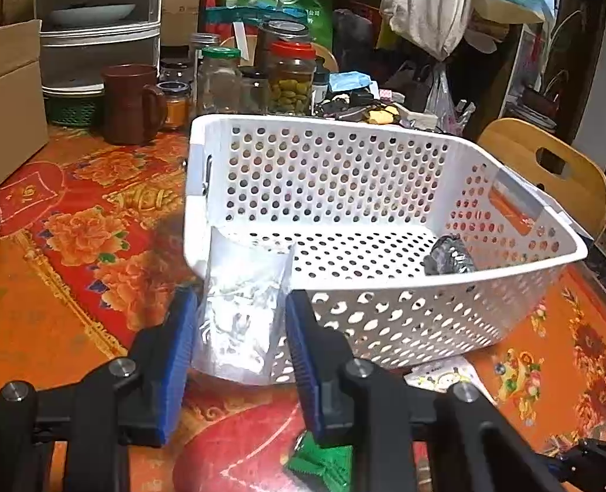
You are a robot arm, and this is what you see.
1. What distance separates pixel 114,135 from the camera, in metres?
0.469 m.
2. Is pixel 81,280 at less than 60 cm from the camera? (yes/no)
Yes.
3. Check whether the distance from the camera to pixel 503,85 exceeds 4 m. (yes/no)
No.
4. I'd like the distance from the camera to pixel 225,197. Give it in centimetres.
34.0 cm.
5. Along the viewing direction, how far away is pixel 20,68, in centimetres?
32.1 cm.
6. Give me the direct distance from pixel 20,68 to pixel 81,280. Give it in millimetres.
315 mm.
